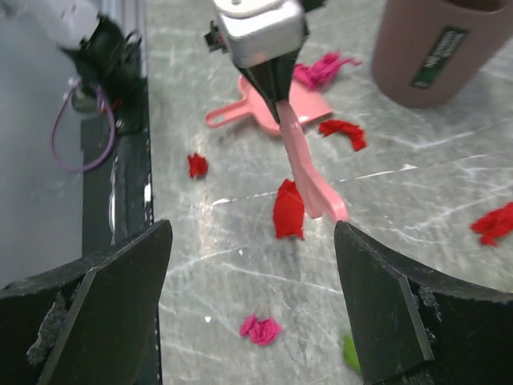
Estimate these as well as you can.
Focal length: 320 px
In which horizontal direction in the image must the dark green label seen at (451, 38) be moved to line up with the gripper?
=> Left.
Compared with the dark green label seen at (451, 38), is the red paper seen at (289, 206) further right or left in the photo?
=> Left.
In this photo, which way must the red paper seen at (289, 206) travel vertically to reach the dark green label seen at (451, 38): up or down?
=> Up.
